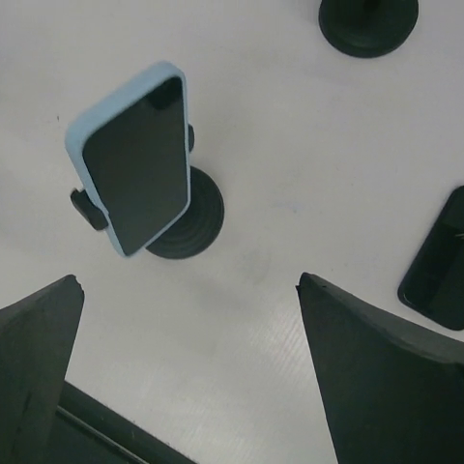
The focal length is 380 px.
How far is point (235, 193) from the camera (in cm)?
44.8
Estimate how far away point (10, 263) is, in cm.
46.5
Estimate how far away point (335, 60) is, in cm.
45.5
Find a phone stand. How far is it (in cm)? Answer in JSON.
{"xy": [361, 28], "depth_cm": 44.1}
